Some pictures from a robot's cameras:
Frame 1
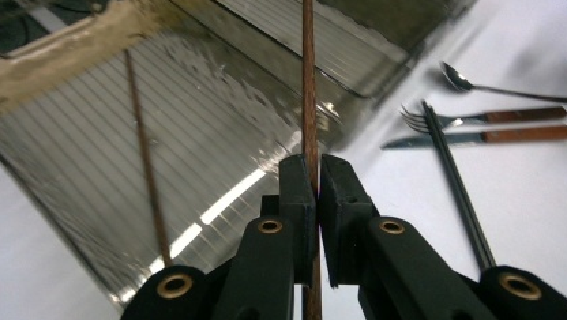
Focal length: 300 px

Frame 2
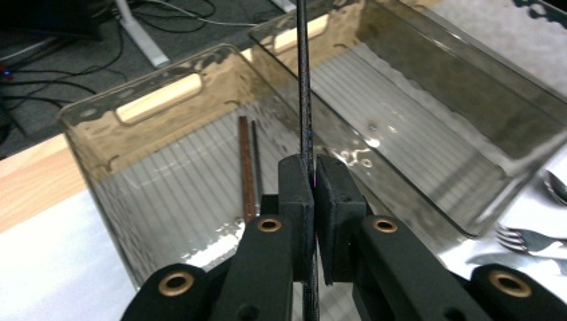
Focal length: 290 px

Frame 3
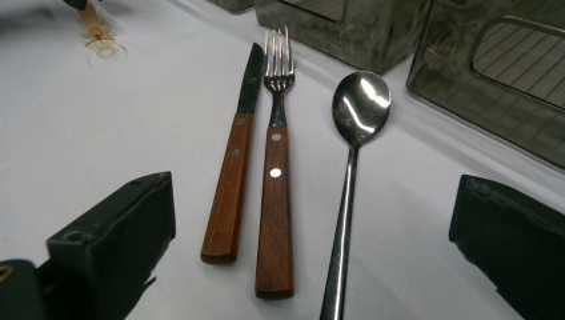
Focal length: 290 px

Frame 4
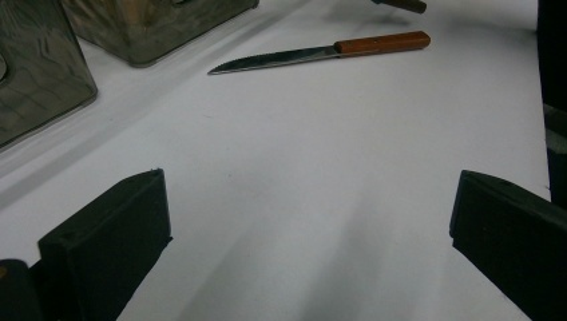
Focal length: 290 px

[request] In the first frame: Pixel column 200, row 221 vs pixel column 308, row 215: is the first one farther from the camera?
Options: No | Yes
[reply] Yes
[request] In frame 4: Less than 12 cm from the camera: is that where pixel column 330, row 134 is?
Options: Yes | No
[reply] No
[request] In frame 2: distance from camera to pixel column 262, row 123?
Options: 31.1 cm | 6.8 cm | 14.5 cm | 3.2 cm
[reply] 31.1 cm
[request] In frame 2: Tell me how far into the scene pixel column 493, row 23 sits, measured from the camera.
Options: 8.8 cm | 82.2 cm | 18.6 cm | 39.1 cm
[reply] 39.1 cm
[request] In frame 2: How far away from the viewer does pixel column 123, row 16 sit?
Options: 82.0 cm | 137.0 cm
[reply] 137.0 cm
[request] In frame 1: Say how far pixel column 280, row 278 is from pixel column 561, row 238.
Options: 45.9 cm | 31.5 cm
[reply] 31.5 cm
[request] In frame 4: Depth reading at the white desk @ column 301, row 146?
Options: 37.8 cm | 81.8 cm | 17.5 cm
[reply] 17.5 cm
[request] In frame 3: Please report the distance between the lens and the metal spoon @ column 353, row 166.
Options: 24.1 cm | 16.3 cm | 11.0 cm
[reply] 16.3 cm
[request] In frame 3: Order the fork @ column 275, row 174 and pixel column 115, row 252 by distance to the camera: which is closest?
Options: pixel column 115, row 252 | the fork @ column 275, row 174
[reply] pixel column 115, row 252
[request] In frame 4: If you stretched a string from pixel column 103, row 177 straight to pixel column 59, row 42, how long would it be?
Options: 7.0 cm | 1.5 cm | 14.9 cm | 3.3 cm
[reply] 7.0 cm
